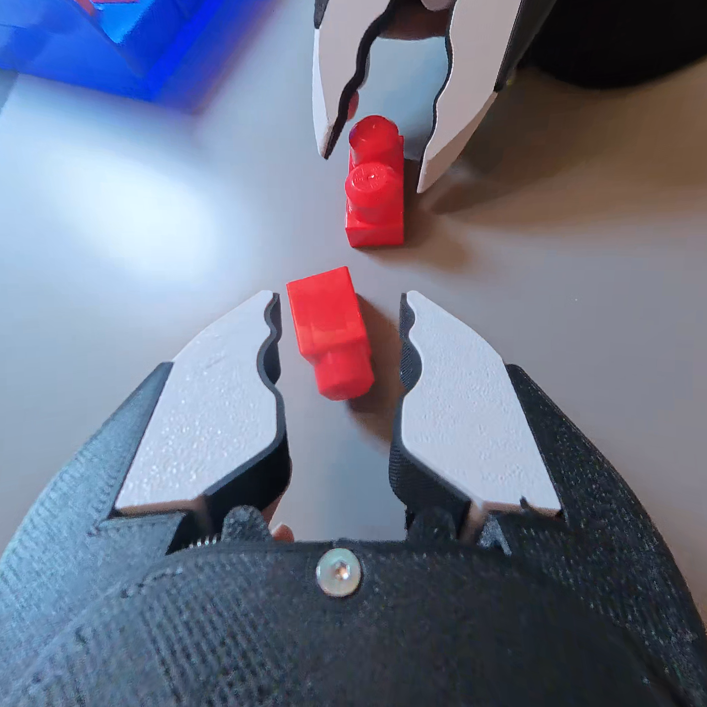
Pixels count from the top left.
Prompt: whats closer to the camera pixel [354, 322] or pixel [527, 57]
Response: pixel [354, 322]

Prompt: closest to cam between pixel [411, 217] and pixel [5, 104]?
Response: pixel [411, 217]

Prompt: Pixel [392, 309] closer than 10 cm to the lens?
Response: No

